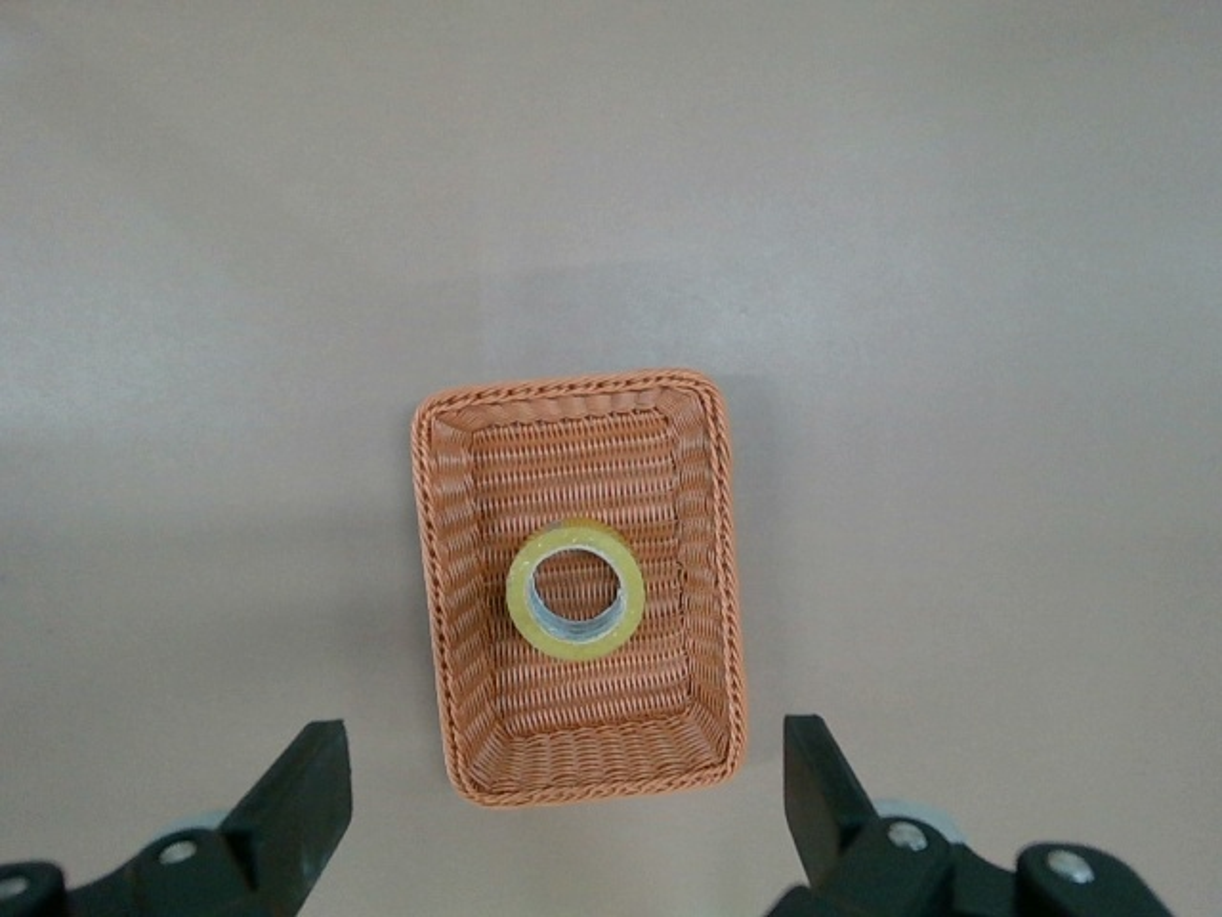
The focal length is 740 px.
1. wondering how long the basket is
~341 millimeters.
2. How wide is the tape where the fingers would close on it?
~110 millimeters.
3. Tell me how wide the basket is.
~243 millimeters.
